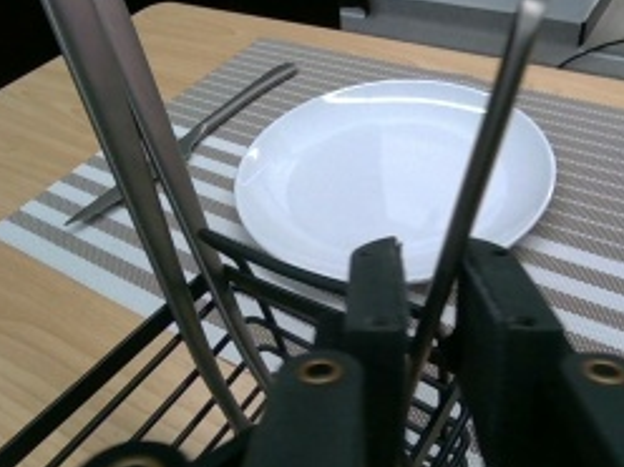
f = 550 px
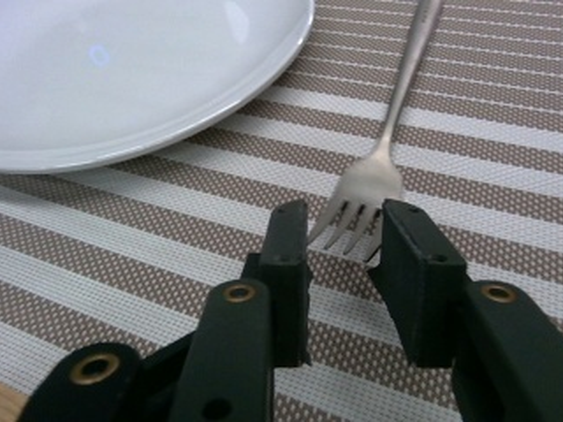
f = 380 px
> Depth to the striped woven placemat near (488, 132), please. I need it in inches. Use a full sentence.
The camera sees the striped woven placemat near (488, 132) at a depth of 5.8 in.
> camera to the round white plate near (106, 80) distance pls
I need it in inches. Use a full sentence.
The scene depth at the round white plate near (106, 80) is 8.0 in.
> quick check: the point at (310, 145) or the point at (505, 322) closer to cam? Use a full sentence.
Checking the point at (310, 145) against the point at (505, 322), the one with less depth is the point at (505, 322).
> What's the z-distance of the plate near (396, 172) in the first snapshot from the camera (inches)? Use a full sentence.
The camera is separated from the plate near (396, 172) in the first snapshot by 14.3 in.
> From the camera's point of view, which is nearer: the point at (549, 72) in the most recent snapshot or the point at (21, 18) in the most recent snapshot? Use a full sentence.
Comparing the point at (549, 72) in the most recent snapshot with the point at (21, 18) in the most recent snapshot, the nearer to the camera is the point at (549, 72) in the most recent snapshot.
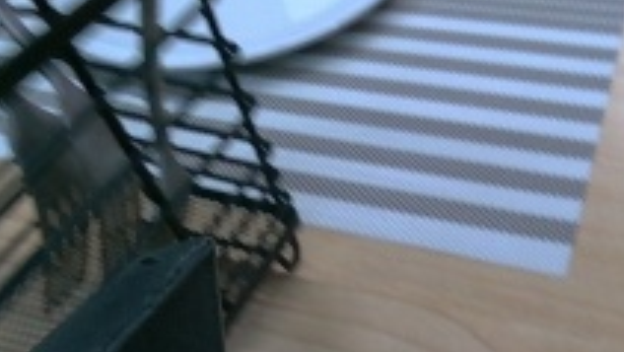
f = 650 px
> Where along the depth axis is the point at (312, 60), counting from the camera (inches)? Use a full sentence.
Relative to the camera, the point at (312, 60) sits at a depth of 13.1 in.
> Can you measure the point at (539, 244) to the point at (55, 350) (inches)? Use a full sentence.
Measured point to point, the point at (539, 244) and the point at (55, 350) are 7.4 in apart.
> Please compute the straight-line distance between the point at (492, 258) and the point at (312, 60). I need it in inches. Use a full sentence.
The distance from the point at (492, 258) to the point at (312, 60) is 6.0 in.
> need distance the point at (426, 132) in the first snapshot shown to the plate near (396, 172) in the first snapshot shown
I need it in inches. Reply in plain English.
Straight-line distance, the point at (426, 132) in the first snapshot shown to the plate near (396, 172) in the first snapshot shown: 1.8 in.
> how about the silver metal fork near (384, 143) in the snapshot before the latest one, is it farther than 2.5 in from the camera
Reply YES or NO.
YES
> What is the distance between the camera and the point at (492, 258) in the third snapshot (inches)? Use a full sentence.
The camera is separated from the point at (492, 258) in the third snapshot by 8.7 in.
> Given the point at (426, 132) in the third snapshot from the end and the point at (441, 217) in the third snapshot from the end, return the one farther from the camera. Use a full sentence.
Of the point at (426, 132) in the third snapshot from the end and the point at (441, 217) in the third snapshot from the end, the more distant from the viewpoint is the point at (426, 132) in the third snapshot from the end.
